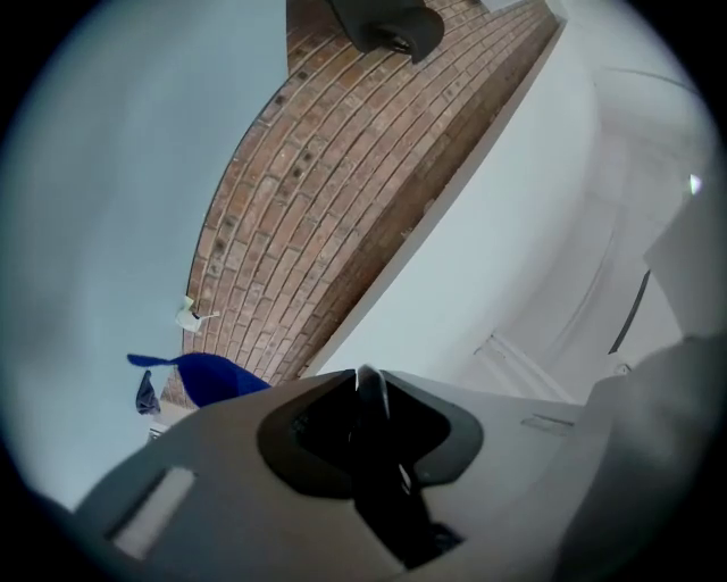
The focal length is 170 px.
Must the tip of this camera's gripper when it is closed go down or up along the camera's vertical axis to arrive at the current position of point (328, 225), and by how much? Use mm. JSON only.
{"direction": "up", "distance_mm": 285}

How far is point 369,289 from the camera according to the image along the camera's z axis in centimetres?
73.5

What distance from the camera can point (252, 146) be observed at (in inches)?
14.74

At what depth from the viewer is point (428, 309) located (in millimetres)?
790

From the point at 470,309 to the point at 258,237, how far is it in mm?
1134

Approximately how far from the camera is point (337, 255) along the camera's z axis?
0.662 meters

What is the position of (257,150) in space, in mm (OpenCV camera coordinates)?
(-319, -422, 387)

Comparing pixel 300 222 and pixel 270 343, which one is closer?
pixel 300 222

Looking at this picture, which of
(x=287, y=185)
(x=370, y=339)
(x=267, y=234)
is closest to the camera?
(x=287, y=185)

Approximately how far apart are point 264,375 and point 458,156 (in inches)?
59.98

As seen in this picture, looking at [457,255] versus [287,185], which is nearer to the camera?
[287,185]

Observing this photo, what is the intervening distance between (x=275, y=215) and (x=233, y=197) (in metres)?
0.152

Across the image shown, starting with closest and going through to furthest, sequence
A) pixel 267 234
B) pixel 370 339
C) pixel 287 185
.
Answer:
pixel 287 185, pixel 267 234, pixel 370 339

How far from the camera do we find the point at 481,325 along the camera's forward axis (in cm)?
111.6

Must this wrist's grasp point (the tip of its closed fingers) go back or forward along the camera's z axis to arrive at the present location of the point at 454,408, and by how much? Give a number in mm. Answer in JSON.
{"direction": "back", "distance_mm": 53}

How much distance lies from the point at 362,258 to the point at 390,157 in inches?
15.79

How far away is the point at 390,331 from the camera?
2.563ft

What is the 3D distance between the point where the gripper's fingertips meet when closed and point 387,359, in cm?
87.9

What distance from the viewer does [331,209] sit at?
564mm

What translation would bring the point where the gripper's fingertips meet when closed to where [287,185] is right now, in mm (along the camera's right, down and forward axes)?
(-247, -387, 367)

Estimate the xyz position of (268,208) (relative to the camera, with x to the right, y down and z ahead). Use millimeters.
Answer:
(-308, -267, 493)

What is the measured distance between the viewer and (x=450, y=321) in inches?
36.11

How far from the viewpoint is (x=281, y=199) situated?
492 millimetres

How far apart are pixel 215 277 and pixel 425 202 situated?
2.928ft

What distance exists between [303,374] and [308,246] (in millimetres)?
730

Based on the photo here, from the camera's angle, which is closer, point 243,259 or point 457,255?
point 243,259

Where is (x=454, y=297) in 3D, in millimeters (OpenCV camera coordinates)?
(468, 38, 811)
